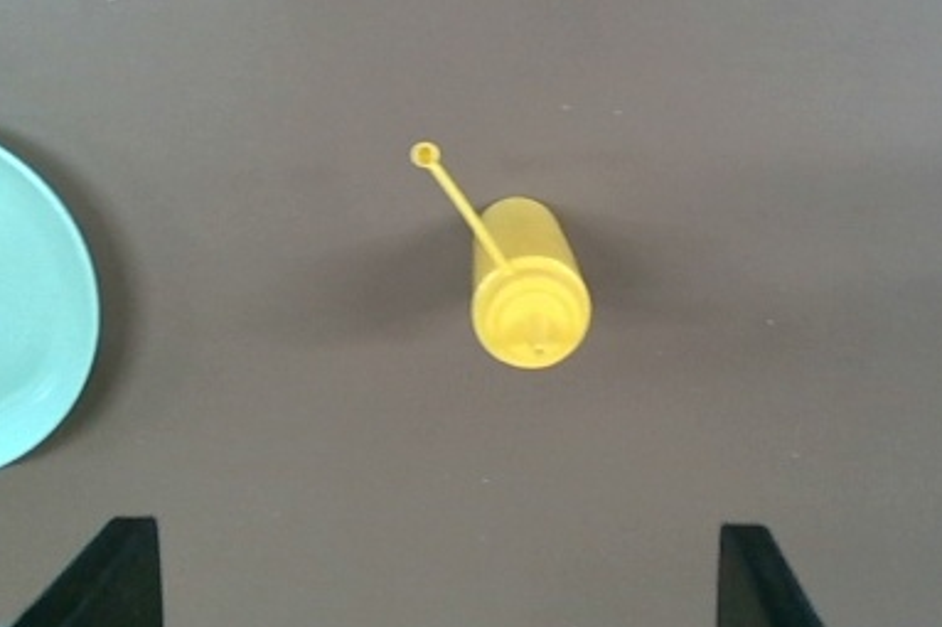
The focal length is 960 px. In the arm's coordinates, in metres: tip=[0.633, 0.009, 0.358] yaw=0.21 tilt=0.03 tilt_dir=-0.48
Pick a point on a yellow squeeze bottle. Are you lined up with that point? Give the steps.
Yellow squeeze bottle: pixel (530, 291)
Going straight down, the gripper lands at: (467, 218)
Offset right in the picture ≈ 0.026 m
Offset up in the picture ≈ -0.007 m
Picture right, in the arm's axes = (cos(yaw), sin(yaw)) = (cos(0.21), sin(0.21)) = (0.978, 0.208)
Picture up, in the arm's axes = (-sin(yaw), cos(yaw)) = (-0.208, 0.978)
Move = offset right × picture right + offset up × picture up = 0.026 × (0.978, 0.208) + (-0.007) × (-0.208, 0.978) = (0.027, -0.001) m
Target = tip + move = (0.633, 0.009) + (0.027, -0.001) = (0.660, 0.008) m
Length of the move = √(0.027² + (-0.001)²) = 0.027 m
Lined up (within 0.02 m)? 0.027 ≥ 0.02, so no
